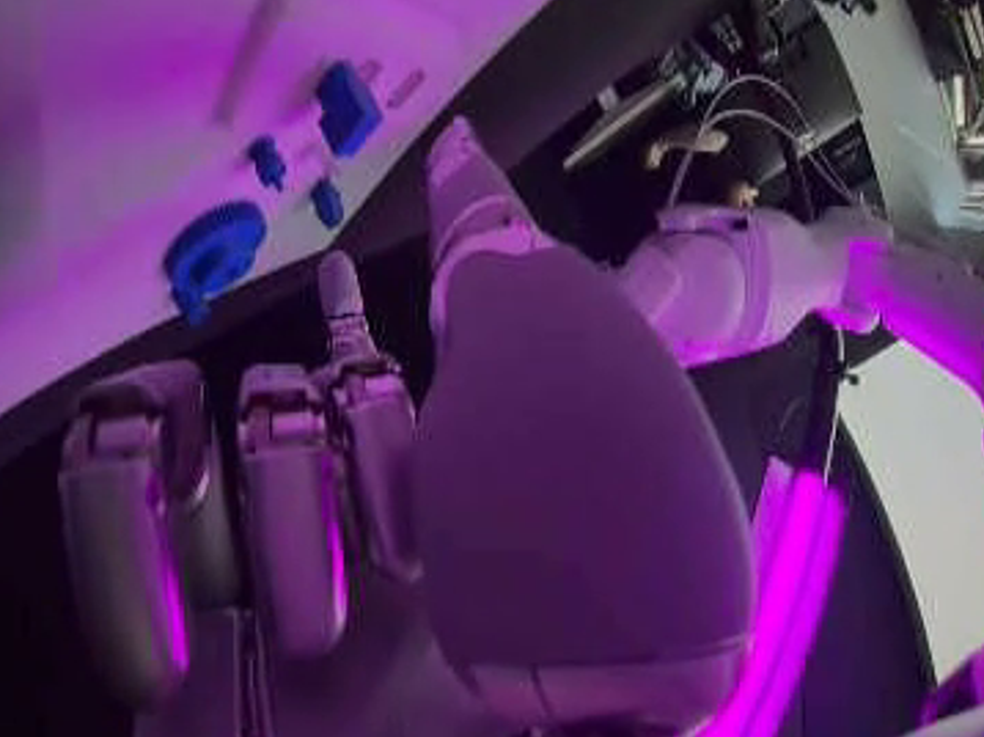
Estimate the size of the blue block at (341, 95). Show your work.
Actual size ≈ 3.2 cm
Edge pixels: (330, 68), (362, 147)
Apparent size = √((362 − 330)² + (147 − 68)²) = 85 px
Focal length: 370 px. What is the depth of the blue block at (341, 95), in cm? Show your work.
Depth = focal length × actual size ÷ apparent size = 370 × 3.2 ÷ 85 = 13.9 cm
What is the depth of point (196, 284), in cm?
18.5
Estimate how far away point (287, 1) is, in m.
0.093
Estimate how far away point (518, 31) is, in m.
0.208
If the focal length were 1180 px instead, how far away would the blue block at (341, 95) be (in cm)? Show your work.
Depth = focal length × actual size ÷ apparent size = 1180 × 3.2 ÷ 85 = 44.4 cm
